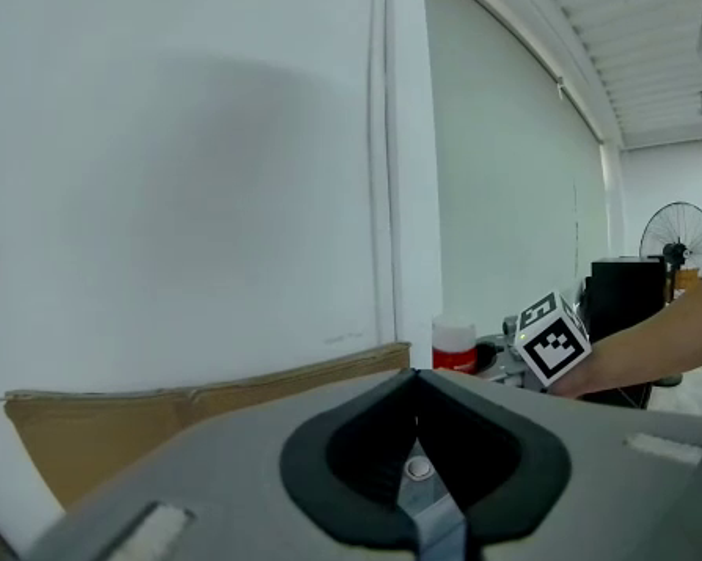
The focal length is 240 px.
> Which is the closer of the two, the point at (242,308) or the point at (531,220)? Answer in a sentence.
Of the point at (531,220) and the point at (242,308), the one nearer the lens is the point at (242,308).
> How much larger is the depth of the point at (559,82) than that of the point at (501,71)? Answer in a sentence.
The depth of the point at (559,82) minus the depth of the point at (501,71) comes out to 0.308 m.
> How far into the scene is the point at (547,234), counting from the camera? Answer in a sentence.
Measured from the camera, the point at (547,234) is 1.013 m away.
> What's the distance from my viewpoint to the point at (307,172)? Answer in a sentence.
The distance between the lens and the point at (307,172) is 0.325 m.
